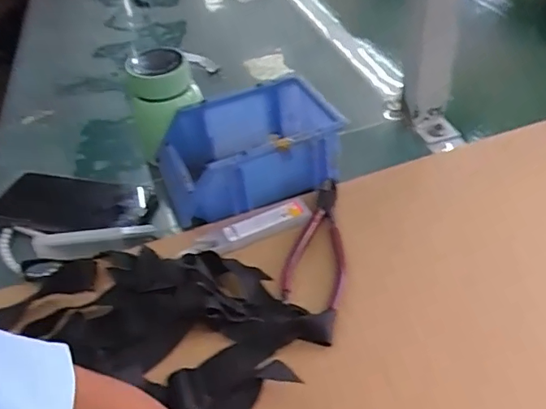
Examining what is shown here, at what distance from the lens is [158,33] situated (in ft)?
3.165

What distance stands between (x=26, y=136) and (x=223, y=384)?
1.607ft

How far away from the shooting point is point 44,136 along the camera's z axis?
68.8cm

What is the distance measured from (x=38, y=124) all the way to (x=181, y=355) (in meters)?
0.462

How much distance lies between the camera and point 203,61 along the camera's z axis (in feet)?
2.661

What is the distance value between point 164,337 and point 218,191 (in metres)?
0.150

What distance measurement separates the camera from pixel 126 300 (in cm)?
40.5

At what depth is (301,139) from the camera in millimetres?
482

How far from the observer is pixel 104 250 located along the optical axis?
1.561 ft

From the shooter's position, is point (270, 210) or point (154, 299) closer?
point (154, 299)

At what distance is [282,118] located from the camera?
59.4cm

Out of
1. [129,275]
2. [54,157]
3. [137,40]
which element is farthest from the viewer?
[137,40]

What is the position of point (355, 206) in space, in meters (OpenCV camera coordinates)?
(0.079, 0.002, 0.486)

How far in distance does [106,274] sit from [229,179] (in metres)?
0.142

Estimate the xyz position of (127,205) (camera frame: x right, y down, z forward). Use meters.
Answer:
(-0.152, 0.001, 0.529)

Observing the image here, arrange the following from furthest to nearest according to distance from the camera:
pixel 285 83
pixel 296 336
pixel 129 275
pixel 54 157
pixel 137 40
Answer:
pixel 137 40 → pixel 54 157 → pixel 285 83 → pixel 129 275 → pixel 296 336

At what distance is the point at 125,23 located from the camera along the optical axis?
39.28 inches

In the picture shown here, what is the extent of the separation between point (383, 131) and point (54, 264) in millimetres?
403

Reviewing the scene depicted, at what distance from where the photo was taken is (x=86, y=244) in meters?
0.475

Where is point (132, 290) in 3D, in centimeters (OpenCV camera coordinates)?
(-11.6, 7.1, 41.7)

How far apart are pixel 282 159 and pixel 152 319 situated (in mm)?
188

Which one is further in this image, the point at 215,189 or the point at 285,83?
the point at 285,83
